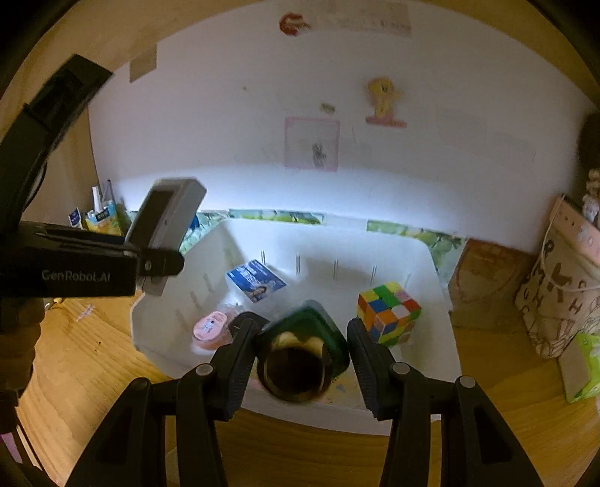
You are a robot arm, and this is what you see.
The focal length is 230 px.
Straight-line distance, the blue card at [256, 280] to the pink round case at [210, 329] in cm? 9.1
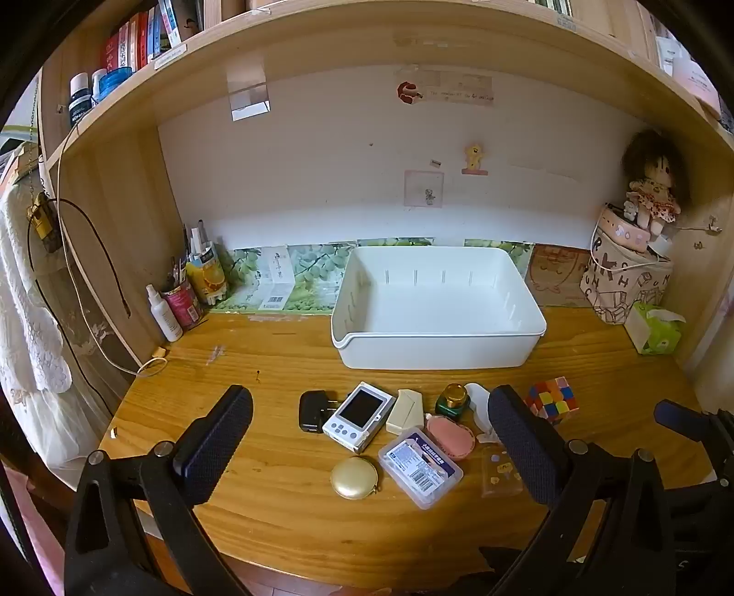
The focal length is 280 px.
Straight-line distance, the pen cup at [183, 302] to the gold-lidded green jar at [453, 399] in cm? 53.8
